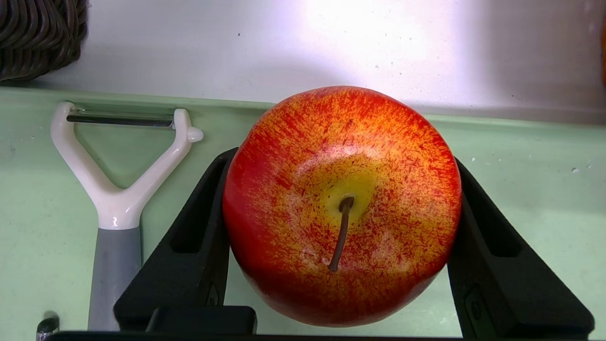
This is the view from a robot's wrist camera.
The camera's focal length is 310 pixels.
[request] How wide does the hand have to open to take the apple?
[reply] 70 mm
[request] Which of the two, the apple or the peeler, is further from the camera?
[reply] The peeler
